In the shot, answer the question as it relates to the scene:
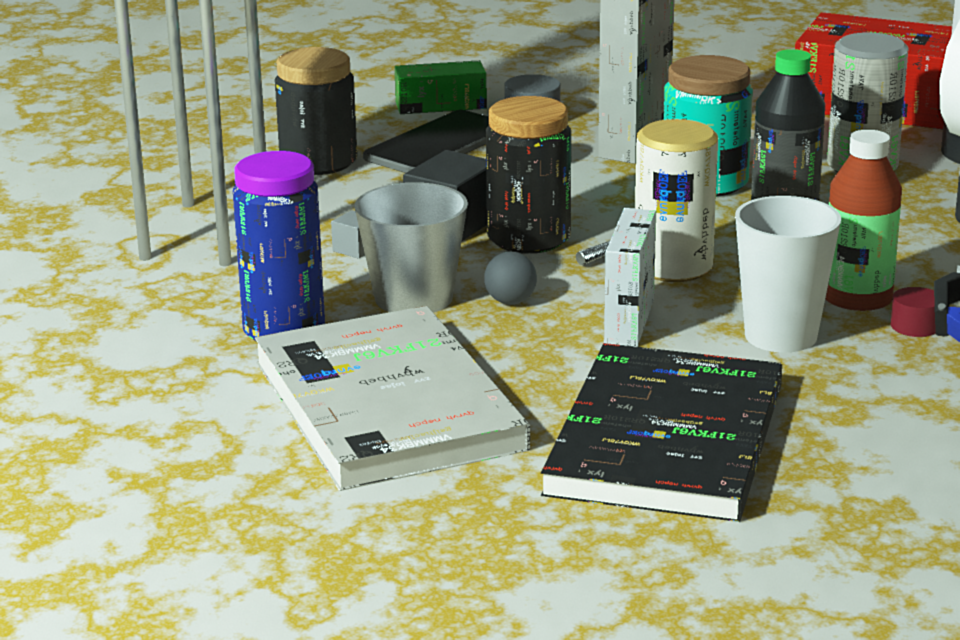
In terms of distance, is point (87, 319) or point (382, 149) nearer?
point (87, 319)

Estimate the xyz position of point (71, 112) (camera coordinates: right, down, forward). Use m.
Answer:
(-0.416, -0.211, 2.057)

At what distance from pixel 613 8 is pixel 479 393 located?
53.6 cm

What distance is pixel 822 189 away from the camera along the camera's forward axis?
6.067ft

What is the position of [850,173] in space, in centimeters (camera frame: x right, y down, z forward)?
(29.1, -11.5, 158.8)

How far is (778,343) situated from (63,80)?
0.935 m

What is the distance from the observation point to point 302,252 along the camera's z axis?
154.4 centimetres

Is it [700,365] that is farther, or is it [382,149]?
[382,149]

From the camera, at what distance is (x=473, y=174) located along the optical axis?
174.8 cm

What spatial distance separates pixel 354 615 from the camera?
1.249m

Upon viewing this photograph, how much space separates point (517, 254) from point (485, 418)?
0.780 ft

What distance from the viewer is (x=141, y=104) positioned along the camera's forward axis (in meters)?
2.075

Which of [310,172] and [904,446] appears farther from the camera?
[310,172]

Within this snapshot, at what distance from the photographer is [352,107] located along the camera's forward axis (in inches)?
74.32

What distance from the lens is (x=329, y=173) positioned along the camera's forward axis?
6.226 feet

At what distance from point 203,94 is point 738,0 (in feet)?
2.172

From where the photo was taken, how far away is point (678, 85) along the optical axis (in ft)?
5.912
